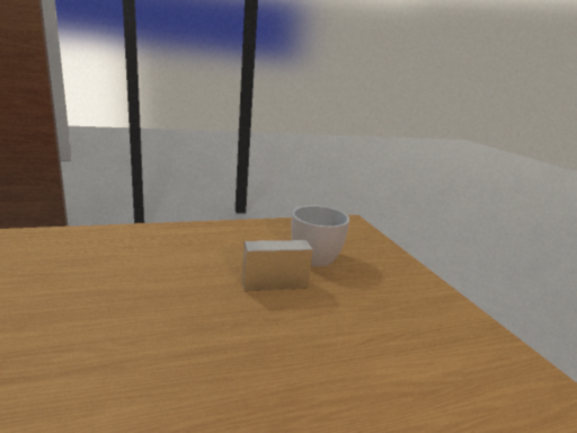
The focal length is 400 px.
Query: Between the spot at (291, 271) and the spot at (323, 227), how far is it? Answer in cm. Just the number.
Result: 7
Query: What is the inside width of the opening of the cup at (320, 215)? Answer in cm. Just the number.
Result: 6
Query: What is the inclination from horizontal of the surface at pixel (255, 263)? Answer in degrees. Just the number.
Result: 90
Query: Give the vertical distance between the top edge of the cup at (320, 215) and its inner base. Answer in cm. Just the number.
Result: 6
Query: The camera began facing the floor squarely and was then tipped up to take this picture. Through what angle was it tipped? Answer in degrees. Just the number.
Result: 69
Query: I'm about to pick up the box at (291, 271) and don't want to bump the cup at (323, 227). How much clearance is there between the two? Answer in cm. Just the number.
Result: 2
